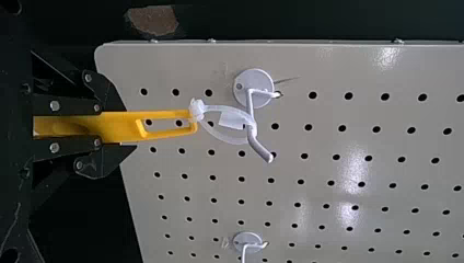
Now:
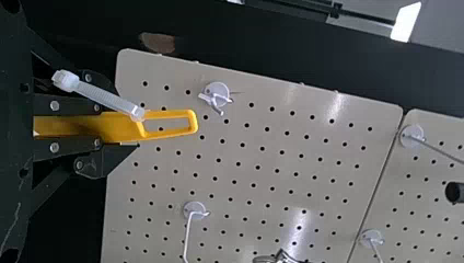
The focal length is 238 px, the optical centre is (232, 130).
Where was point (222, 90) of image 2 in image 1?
[262, 80]
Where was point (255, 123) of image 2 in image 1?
[322, 122]
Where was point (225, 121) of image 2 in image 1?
[274, 125]
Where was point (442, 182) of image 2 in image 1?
out of view
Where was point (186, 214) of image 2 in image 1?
[238, 246]
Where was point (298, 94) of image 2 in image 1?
[393, 64]
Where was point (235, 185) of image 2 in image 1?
[300, 208]
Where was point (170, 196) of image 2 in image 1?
[213, 228]
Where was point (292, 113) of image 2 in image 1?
[385, 97]
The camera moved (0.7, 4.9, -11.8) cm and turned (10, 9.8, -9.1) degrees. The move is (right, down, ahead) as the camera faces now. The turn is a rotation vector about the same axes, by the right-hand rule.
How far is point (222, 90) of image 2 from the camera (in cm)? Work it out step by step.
Same point in image 1: (262, 80)
Lens distortion: small
Without the rotation = (262, 80) rotated by (-10, -9.8, 9.1) degrees = (225, 124)
Shift in y = 124 − 90 = 34 px
Pixels from centre = 124 − 130 = -6 px
Depth = (focal length × move down − pixels from centre × move ahead) ÷ shift = (238 × 4.9 − (-6) × (-11.8)) ÷ 34 = (1166.2 − 70.8) ÷ 34 = 1095.4 ÷ 34 = 32.2 cm
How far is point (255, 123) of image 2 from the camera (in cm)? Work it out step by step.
Same point in image 1: (322, 122)
Lens distortion: small
Without the rotation = (322, 122) rotated by (-10, -9.8, 9.1) degrees = (276, 174)
Shift in y = 174 − 123 = 51 px
Pixels from centre = 174 − 130 = 44 px
Depth = (focal length × move down − pixels from centre × move ahead) ÷ shift = (238 × 4.9 − 44 × (-11.8)) ÷ 51 = (1166.2 − (-519.2)) ÷ 51 = 1685.4 ÷ 51 = 33.0 cm
